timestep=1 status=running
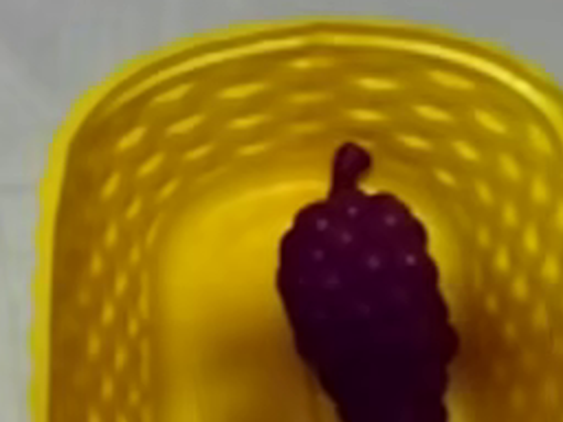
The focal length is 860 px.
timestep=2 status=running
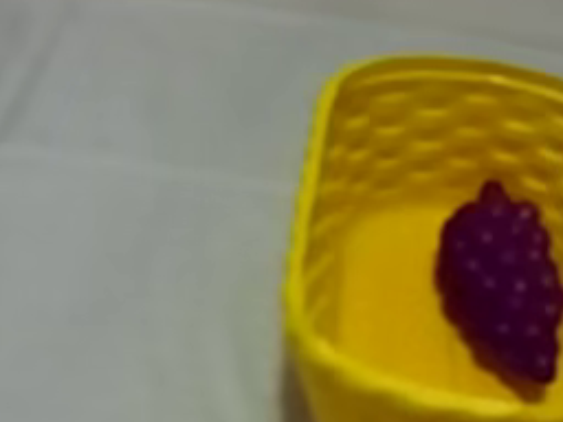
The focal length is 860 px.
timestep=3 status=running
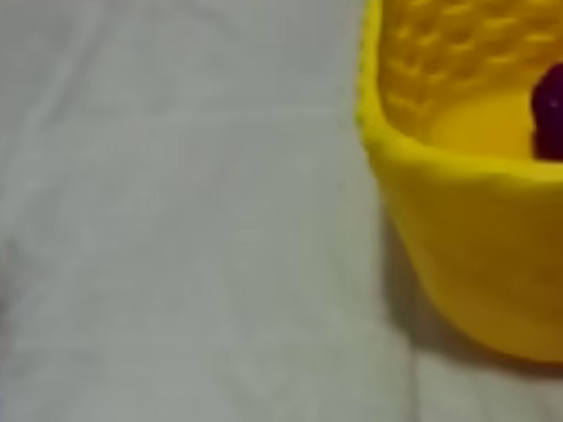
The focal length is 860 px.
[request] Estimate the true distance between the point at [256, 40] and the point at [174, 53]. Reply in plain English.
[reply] The Euclidean distance from the point at [256, 40] to the point at [174, 53] measures 5.5 centimetres.
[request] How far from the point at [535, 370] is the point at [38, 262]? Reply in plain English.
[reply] Measured point to point, the point at [38, 262] and the point at [535, 370] are 25.1 centimetres apart.
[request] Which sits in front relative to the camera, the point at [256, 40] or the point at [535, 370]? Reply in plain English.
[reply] Of the point at [256, 40] and the point at [535, 370], the lower depth value goes to the point at [535, 370].
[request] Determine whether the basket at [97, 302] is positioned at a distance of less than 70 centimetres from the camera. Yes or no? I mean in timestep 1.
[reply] Yes
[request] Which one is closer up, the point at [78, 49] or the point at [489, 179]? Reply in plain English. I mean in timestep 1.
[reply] Between the point at [78, 49] and the point at [489, 179], the one closer to the camera is the point at [489, 179].
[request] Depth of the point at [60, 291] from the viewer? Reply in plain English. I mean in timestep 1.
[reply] The estimated depth of the point at [60, 291] from the camera is 25.1 centimetres.
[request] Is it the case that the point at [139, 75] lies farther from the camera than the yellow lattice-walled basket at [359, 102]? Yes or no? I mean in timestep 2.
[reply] Yes
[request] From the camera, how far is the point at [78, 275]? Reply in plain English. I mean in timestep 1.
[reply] The camera is separated from the point at [78, 275] by 26.7 centimetres.
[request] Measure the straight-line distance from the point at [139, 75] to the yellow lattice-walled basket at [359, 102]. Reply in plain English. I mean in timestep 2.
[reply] The straight-line distance between the point at [139, 75] and the yellow lattice-walled basket at [359, 102] is 20.8 centimetres.
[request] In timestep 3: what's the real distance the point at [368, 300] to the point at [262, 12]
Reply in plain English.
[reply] The distance of the point at [368, 300] from the point at [262, 12] is about 29.3 centimetres.
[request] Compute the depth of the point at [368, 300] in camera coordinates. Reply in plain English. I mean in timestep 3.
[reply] From where the picture was taken, the point at [368, 300] is about 36.6 centimetres away.
